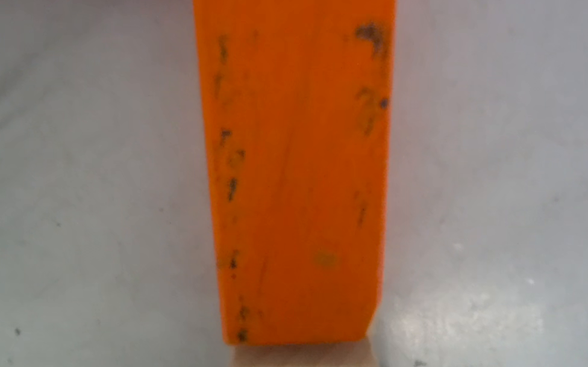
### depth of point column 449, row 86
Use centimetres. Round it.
7 centimetres

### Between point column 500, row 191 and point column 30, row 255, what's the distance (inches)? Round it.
4 inches

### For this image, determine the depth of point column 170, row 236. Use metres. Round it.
0.08 metres

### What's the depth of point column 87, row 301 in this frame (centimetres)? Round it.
8 centimetres

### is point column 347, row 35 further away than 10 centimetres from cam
no

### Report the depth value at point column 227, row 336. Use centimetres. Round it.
7 centimetres

